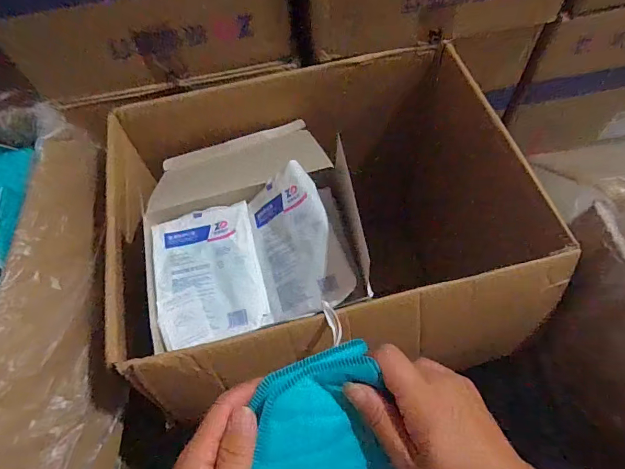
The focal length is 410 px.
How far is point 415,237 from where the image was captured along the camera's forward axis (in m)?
0.748

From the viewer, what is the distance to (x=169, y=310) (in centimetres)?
50.1

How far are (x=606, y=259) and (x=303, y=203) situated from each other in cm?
36.9

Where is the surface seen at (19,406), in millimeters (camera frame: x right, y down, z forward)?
(-329, 193, 455)

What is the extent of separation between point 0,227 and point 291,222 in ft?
1.250

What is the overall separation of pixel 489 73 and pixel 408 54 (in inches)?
7.20

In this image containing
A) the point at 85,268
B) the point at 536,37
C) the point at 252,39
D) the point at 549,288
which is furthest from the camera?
the point at 536,37

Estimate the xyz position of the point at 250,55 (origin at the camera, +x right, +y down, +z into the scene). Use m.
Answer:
(-0.100, -0.287, 0.652)

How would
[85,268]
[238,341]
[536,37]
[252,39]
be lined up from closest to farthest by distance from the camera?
[238,341]
[85,268]
[252,39]
[536,37]

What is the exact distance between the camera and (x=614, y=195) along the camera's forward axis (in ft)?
1.685

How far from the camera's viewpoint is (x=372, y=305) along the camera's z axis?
46.5cm

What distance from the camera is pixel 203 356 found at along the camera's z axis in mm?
447

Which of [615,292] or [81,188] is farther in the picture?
[81,188]

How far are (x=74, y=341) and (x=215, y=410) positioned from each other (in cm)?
37.2

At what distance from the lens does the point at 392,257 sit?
0.782 metres

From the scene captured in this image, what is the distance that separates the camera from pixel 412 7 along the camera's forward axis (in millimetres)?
613

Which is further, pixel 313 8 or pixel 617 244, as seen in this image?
pixel 313 8

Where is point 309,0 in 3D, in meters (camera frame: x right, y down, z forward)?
(-0.005, -0.344, 0.598)

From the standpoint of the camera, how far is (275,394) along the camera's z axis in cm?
25.4

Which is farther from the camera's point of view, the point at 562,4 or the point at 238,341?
the point at 562,4

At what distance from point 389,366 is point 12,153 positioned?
2.306ft

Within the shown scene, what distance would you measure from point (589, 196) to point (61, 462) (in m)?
0.721

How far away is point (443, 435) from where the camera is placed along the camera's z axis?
0.227m
